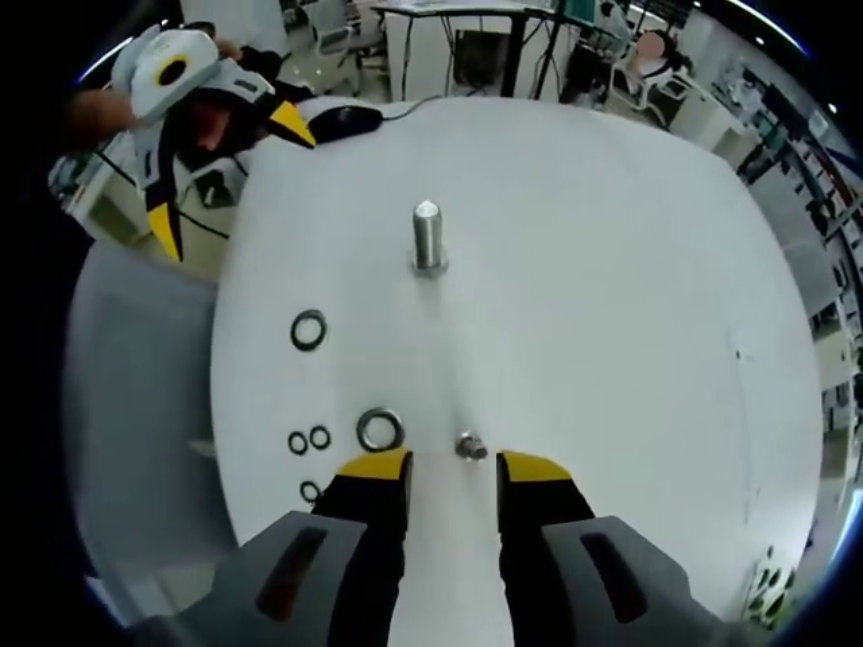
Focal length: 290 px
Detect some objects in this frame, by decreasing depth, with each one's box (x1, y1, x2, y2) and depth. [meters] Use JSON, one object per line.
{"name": "black computer mouse", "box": [307, 105, 383, 144], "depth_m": 0.290}
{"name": "silver metal bolt", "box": [413, 201, 448, 276], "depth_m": 0.218}
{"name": "metal washer ring", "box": [356, 407, 405, 453], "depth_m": 0.198}
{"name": "silver metal bolt", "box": [454, 431, 488, 461], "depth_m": 0.182}

